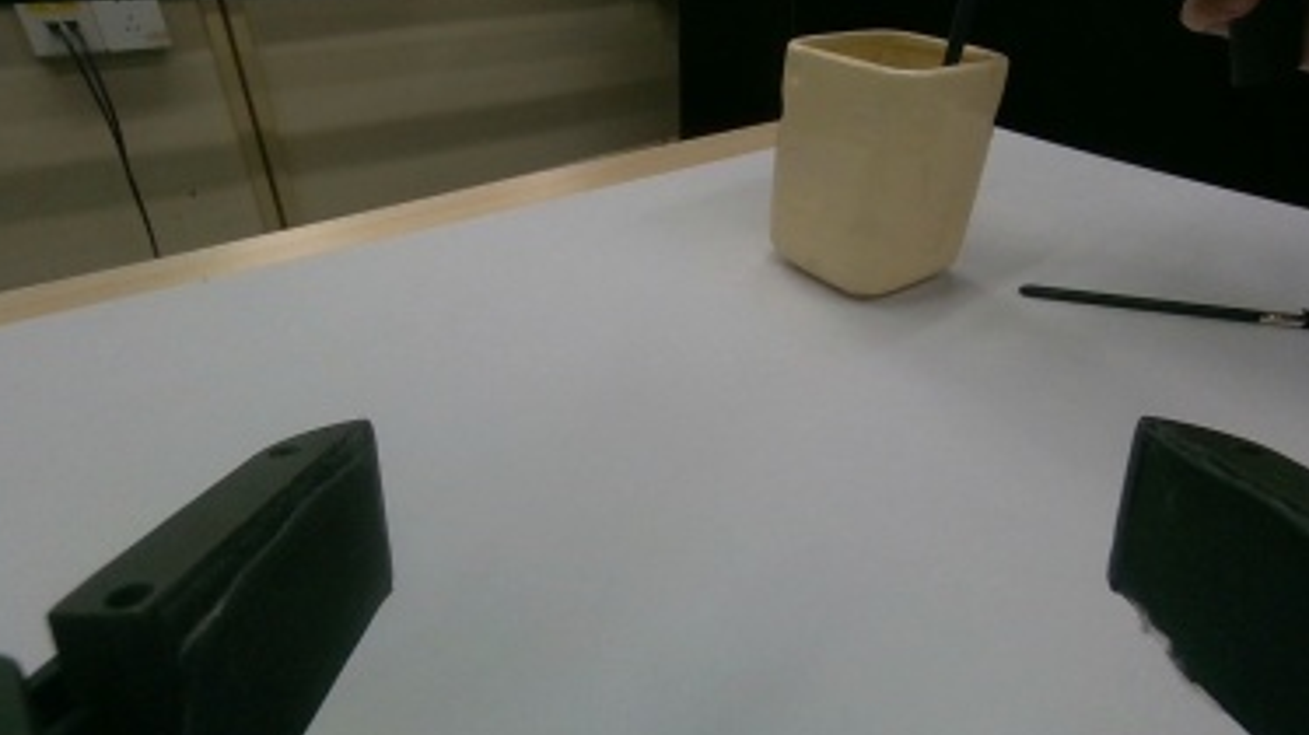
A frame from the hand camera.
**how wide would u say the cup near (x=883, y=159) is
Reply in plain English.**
3.9 inches, roughly.

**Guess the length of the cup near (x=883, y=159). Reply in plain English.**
Approximately 5.4 inches.

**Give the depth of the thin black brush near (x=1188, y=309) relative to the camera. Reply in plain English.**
Maybe 14.9 inches.

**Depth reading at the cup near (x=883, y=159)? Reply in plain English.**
About 13.3 inches.

